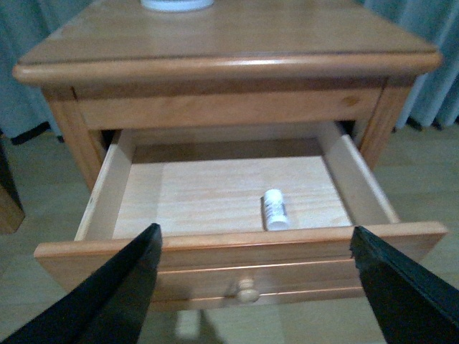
Suppose the picture is drawn on a screen starting at its bottom row. Which shows up first, the tiny white plastic medicine bottle located at (x=276, y=208) or the round wooden knob located at (x=247, y=291)?
[A] the round wooden knob [B] the tiny white plastic medicine bottle
-> [A] the round wooden knob
Quick one, camera's view: which side of the tiny white plastic medicine bottle located at (x=276, y=208) is closer to the gripper, right or left?
[A] right [B] left
-> [B] left
Seen from the camera, would moving rightward make the gripper's sideways miss of the tiny white plastic medicine bottle located at (x=276, y=208) worse?
[A] yes [B] no
-> [B] no
